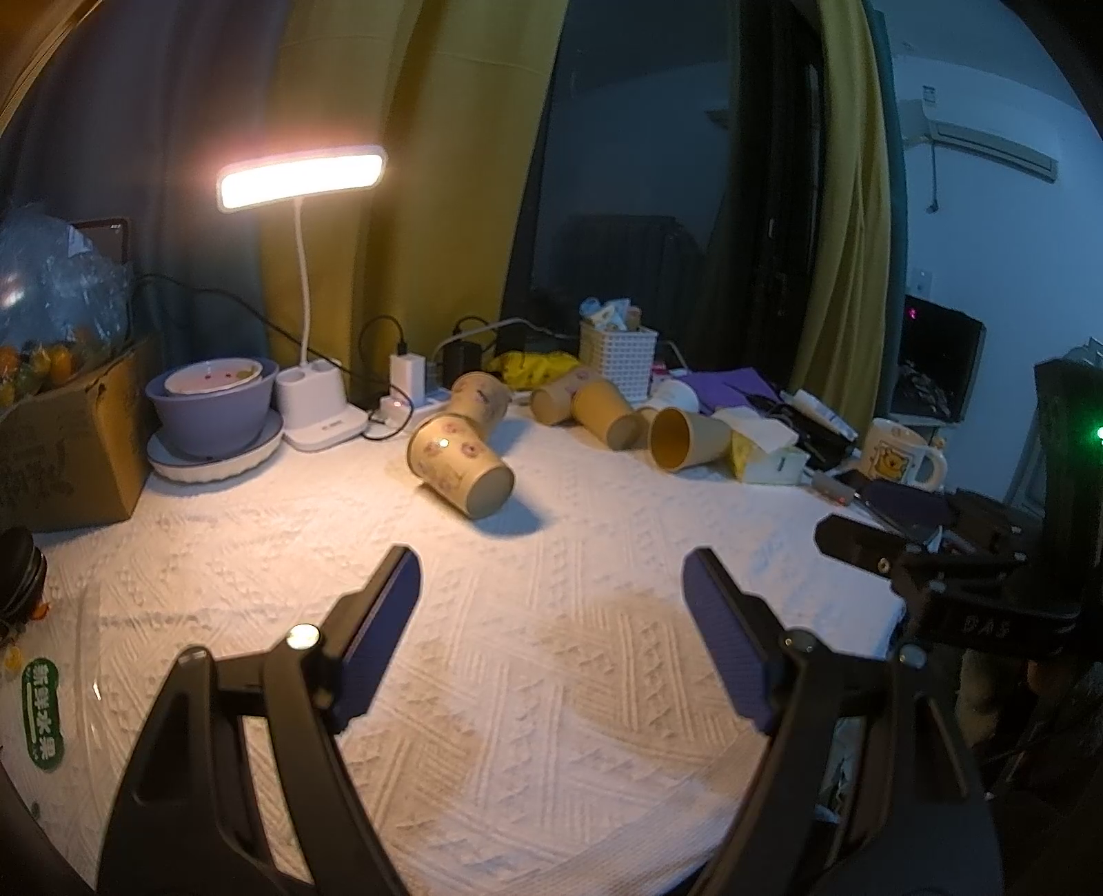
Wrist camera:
Operator: Distance from the white basket located at (622, 355) to the tan paper cup located at (446, 455), in centimeters?
Robot: About 38 cm
Operator: What's the real length of the tan paper cup located at (446, 455), longest dimension, in centimeters?
Robot: About 10 cm
Operator: distance the desk lamp located at (319, 418) and the purple bowl located at (216, 424)
I need it in centimeters.
Robot: About 15 cm
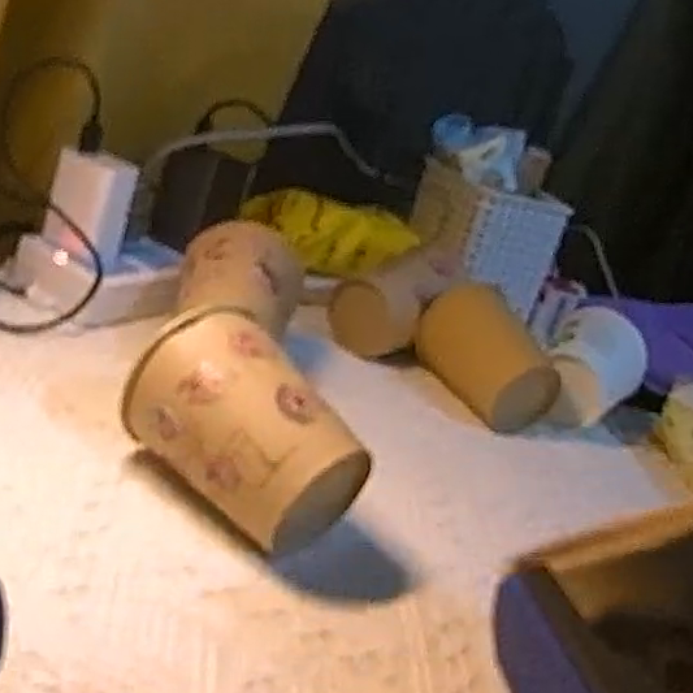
Operator: Distance from the white basket located at (505, 238) to the paper cup located at (216, 397), in centimeters?
Robot: About 38 cm
Operator: What's the real length of the paper cup located at (216, 397), longest dimension, in centimeters?
Robot: About 10 cm
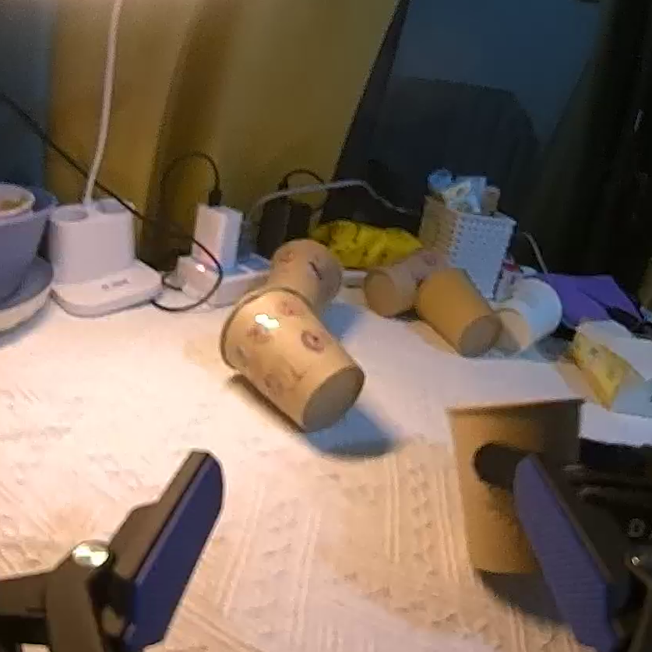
Operator: Distance from the desk lamp located at (98, 276) to the paper cup located at (276, 339), in centimeters?
Robot: About 22 cm
